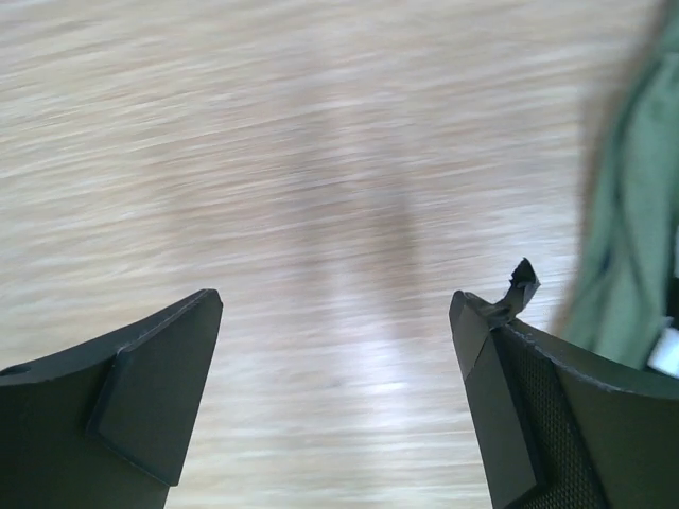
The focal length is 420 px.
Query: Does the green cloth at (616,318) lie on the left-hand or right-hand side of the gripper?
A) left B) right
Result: B)
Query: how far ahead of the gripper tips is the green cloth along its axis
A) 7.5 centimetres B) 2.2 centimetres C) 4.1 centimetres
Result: C)
